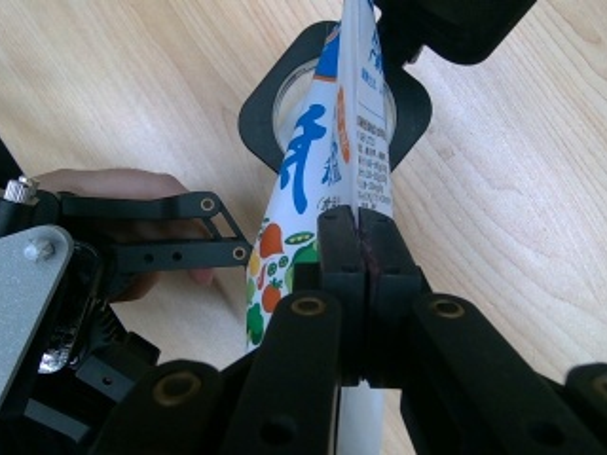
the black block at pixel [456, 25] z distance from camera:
6 in
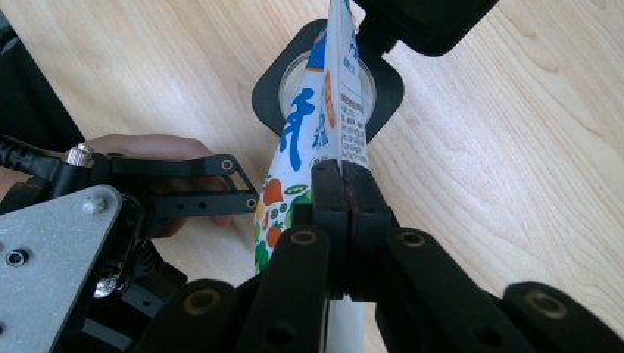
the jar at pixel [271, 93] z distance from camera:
7 in
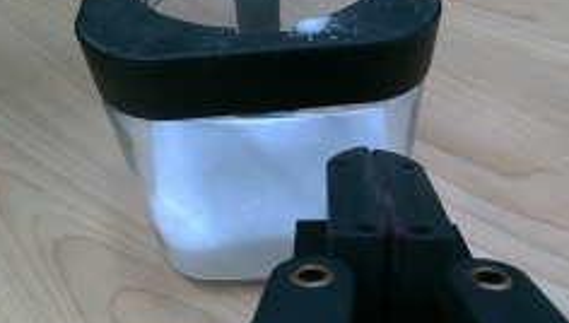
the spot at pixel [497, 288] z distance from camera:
3 in
